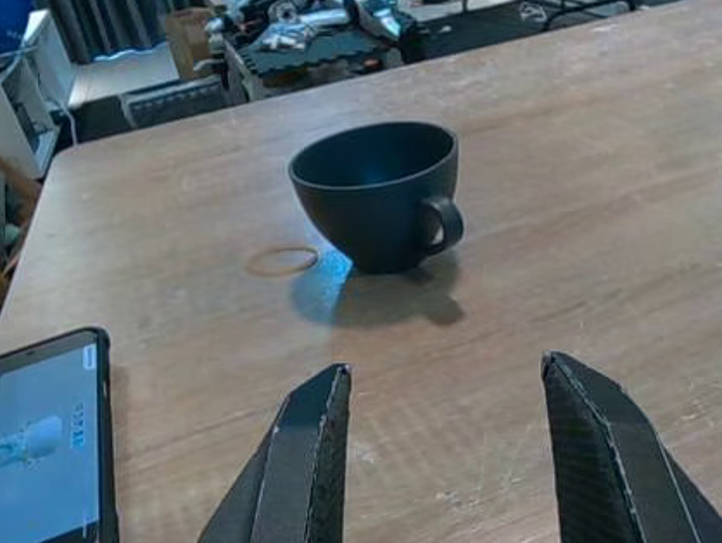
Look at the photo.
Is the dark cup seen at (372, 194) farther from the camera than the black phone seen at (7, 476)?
Yes
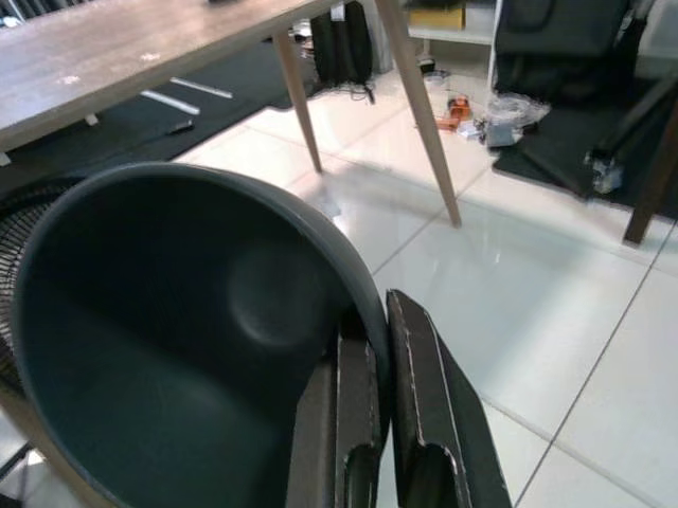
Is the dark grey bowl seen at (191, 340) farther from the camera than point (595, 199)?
No
